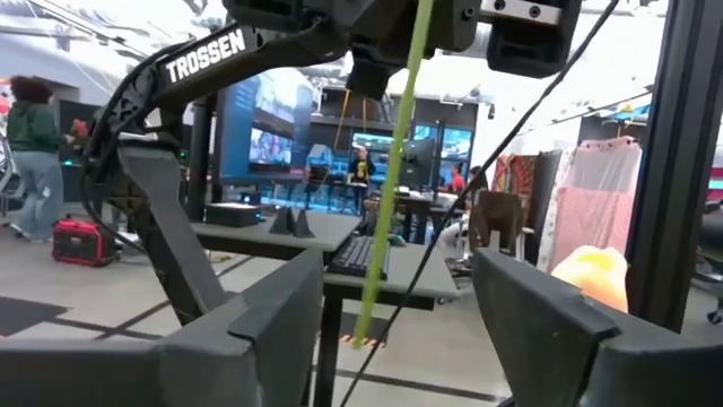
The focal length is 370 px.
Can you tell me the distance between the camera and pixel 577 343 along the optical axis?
62 millimetres

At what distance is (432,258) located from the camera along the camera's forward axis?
1.25 m

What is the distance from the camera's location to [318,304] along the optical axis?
9.5cm

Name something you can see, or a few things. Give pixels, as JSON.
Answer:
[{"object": "person", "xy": [27, 147]}]

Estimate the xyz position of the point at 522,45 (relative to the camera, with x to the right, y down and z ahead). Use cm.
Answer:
(9.1, -9.3, 20.9)

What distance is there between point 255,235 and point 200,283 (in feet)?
1.99

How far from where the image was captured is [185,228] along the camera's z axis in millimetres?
393

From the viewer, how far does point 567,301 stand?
71 mm

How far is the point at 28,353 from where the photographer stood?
3.5cm

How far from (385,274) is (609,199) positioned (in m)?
3.19

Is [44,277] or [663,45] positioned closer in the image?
[663,45]

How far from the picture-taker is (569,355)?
6.4 centimetres

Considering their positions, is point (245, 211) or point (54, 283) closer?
point (245, 211)

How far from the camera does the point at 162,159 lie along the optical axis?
1.319 ft

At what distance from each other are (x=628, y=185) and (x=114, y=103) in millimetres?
3801

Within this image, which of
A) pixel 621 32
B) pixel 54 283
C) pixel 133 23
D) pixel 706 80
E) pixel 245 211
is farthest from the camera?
pixel 133 23

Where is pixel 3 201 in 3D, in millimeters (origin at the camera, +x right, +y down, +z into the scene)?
(-4449, -64, 4471)

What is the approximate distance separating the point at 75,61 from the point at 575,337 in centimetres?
632.9
